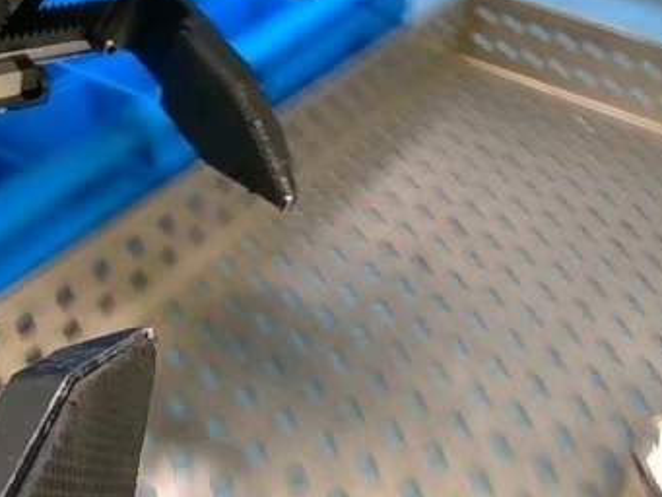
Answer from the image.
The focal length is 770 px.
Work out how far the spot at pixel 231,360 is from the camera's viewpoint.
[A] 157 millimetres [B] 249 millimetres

[B] 249 millimetres

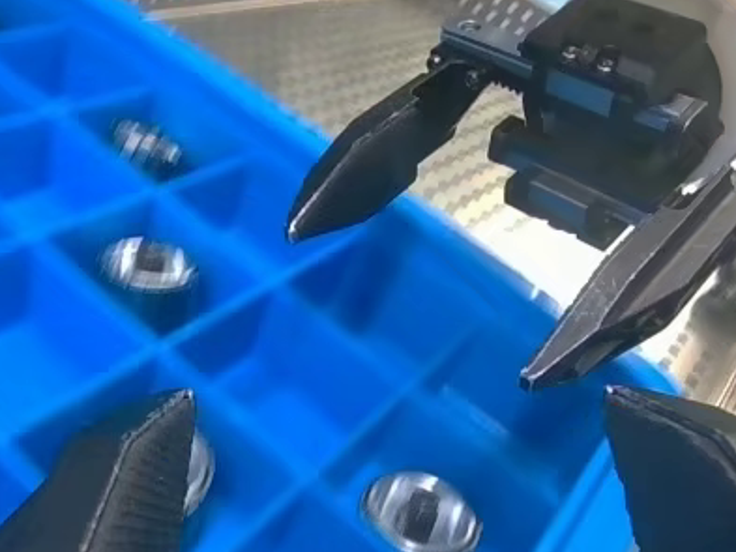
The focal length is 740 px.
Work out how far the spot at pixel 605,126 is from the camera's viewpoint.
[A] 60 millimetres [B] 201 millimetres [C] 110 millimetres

[B] 201 millimetres

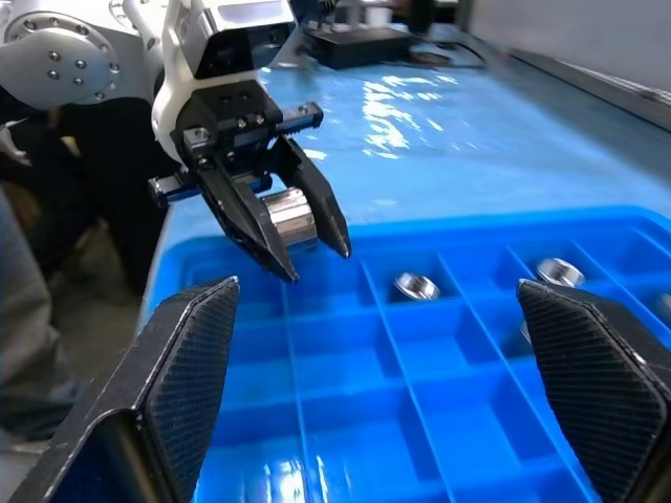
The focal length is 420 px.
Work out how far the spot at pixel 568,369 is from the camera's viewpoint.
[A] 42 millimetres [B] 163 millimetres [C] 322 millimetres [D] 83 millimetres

[D] 83 millimetres

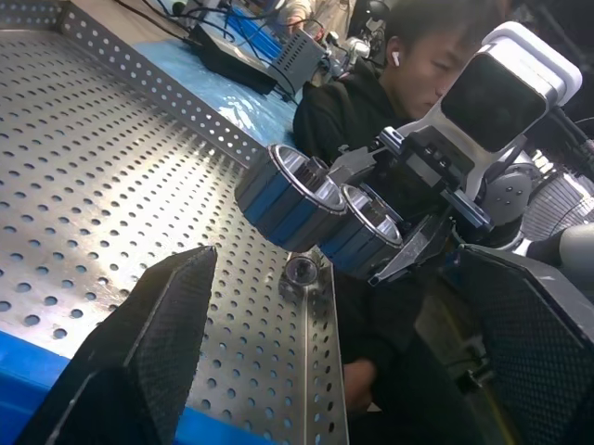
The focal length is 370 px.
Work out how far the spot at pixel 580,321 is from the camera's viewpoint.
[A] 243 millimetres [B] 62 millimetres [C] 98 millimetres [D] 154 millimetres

[B] 62 millimetres

